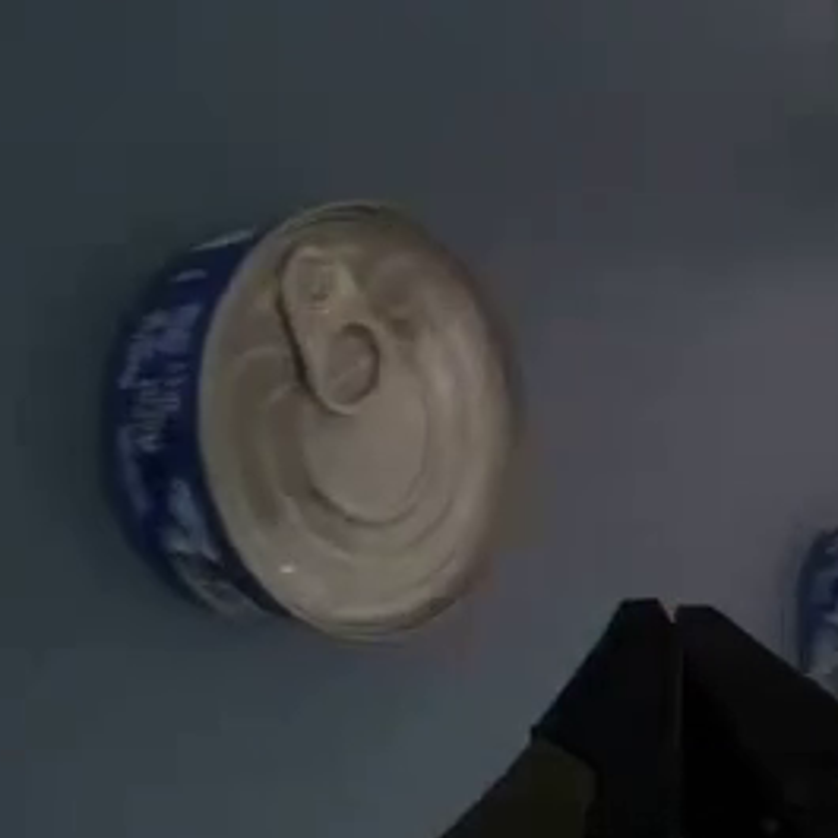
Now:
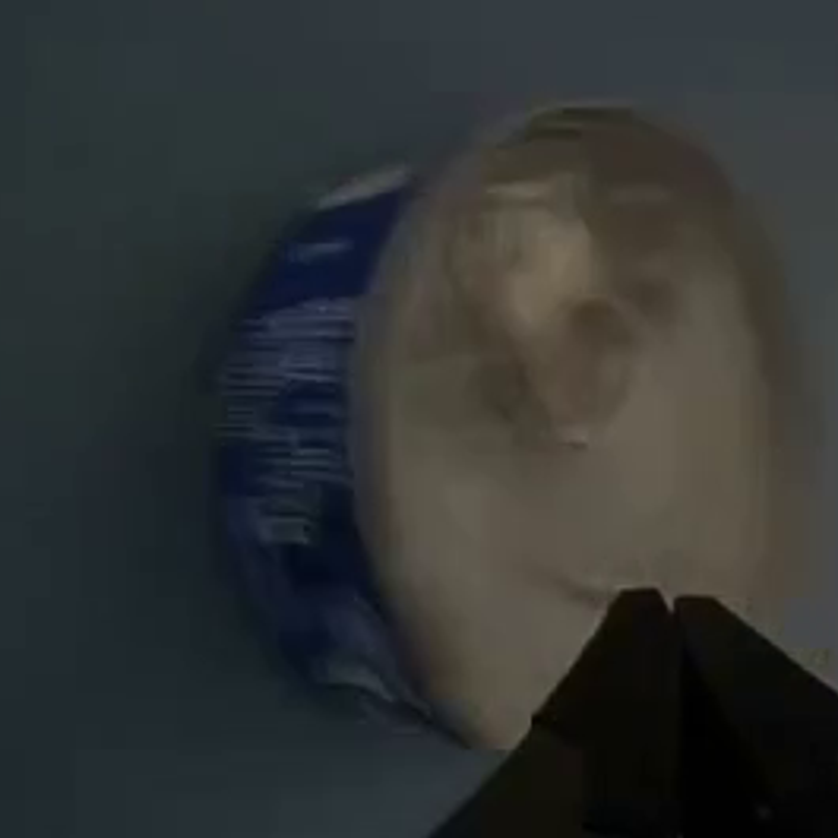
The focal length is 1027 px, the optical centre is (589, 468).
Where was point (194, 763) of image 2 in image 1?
[103, 609]
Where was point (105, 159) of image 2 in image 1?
[110, 220]
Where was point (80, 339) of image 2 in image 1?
[77, 325]
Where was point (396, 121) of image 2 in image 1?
[299, 223]
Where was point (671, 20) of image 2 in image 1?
[508, 183]
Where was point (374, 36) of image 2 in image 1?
[292, 168]
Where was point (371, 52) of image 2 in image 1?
[288, 177]
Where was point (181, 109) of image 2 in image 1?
[161, 196]
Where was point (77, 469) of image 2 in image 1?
[62, 404]
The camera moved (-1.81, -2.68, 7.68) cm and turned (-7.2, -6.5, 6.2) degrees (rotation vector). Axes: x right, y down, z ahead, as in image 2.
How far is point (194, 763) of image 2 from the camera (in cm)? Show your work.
In image 1: (103, 609)
Lens distortion: small
Without the rotation = (103, 609) rotated by (7.2, 6.5, -6.2) degrees = (254, 518)
Shift in y = 518 - 763 = -245 px
Pixels from centre = 518 - 468 = 50 px
Depth = (focal length · move down - pixels from centre · move ahead) / shift = (1027 · (-2.68) - 50 · 7.68) / (-245) = (-2752.36 - 384) / (-245) = -3136.36 / (-245) = 12.8 cm
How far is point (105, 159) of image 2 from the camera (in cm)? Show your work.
In image 1: (110, 220)
Lens distortion: small
Without the rotation = (110, 220) rotated by (7.2, 6.5, -6.2) degrees = (201, 141)
Shift in x = 201 - 105 = 96 px
Pixels from centre = 201 - 589 = -388 px
Depth = (focal length · move right - pixels from centre · move ahead) / shift = (1027 · (-1.81) - (-388) · 7.68) / 96 = (-1858.87 - (-2979.84)) / 96 = 1120.97 / 96 = 11.7 cm
